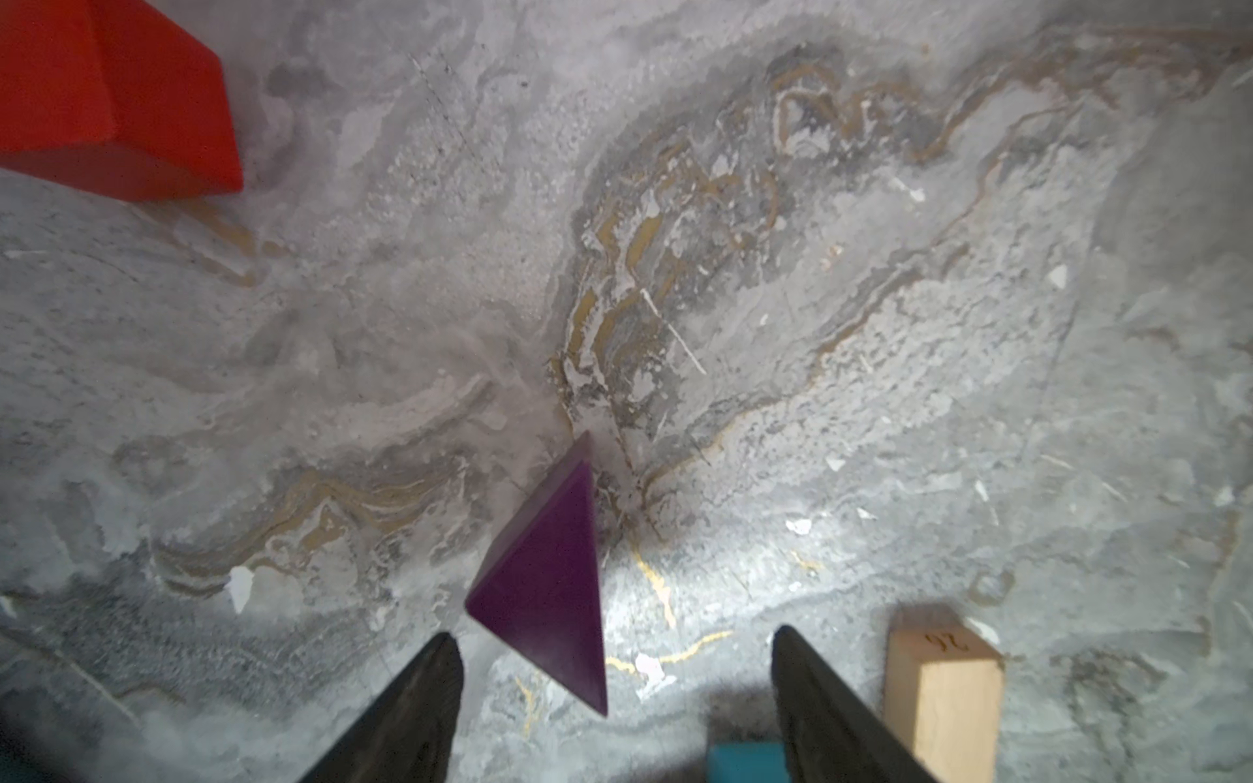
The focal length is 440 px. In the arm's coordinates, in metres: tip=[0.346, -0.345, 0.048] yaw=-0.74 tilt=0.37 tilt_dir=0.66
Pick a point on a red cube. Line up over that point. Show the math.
Red cube: pixel (115, 112)
Where the gripper would land: (610, 583)
Error right in the picture ≈ -0.092 m
Error up in the picture ≈ 0.100 m
Picture right, in the arm's axes = (cos(yaw), sin(yaw)) = (cos(-0.74), sin(-0.74)) = (0.738, -0.674)
Picture up, in the arm's axes = (-sin(yaw), cos(yaw)) = (0.674, 0.738)
Move = error right × picture right + error up × picture up = -0.092 × (0.738, -0.674) + 0.100 × (0.674, 0.738) = (0.000, 0.136) m
Goal = tip + move = (0.346, -0.345) + (0.000, 0.136) = (0.346, -0.209) m
Length of the move = √(0.000² + 0.136²) = 0.136 m
Lined up already (within 0.02 m)? 0.136 ≥ 0.02, so no
